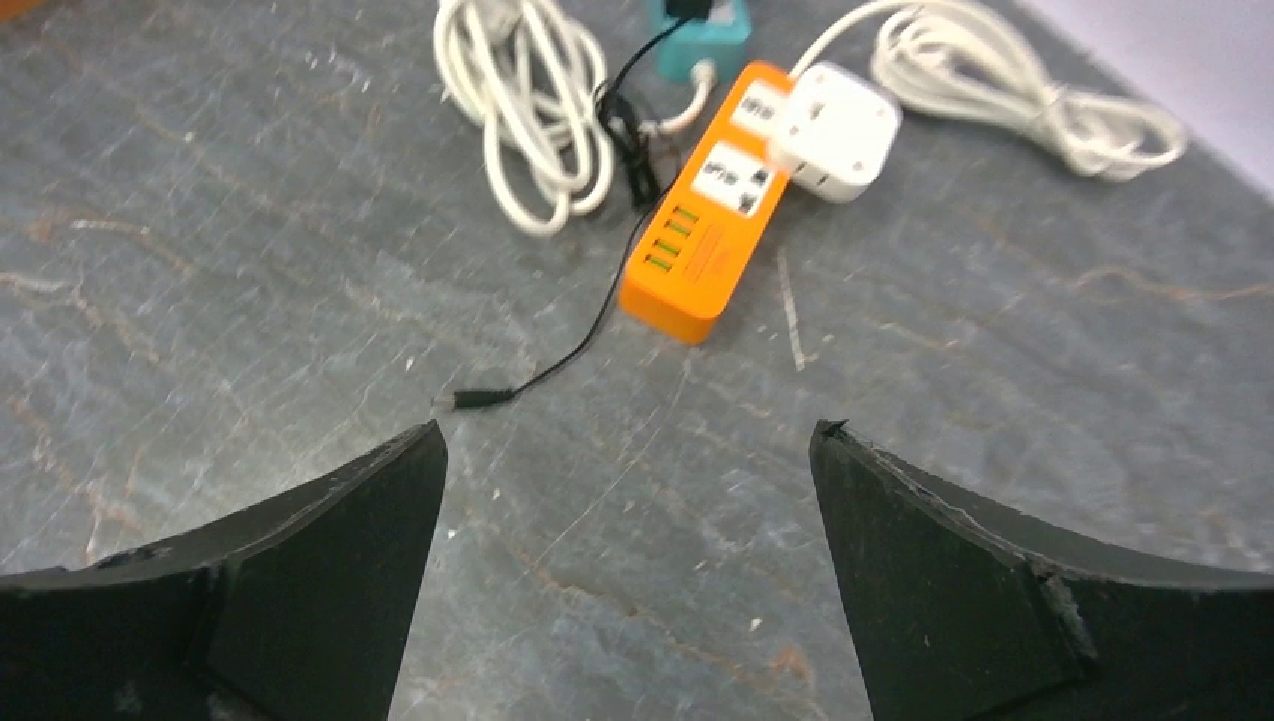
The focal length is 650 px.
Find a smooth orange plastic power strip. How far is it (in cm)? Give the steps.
Location: (691, 254)
Opposite edges: (679, 177), (765, 224)
Span in pixels = √((765 - 679)² + (224 - 177)²) = 98 px
Real span ≈ 4.7 cm
Distance from the camera = focal length × real span / span in pixels = 650 × 4.7 / 98 = 31.2 cm
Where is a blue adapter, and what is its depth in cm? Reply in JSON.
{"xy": [709, 38], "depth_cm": 35.6}
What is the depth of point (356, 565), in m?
0.102
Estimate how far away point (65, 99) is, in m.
0.323
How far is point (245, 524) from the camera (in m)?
0.087
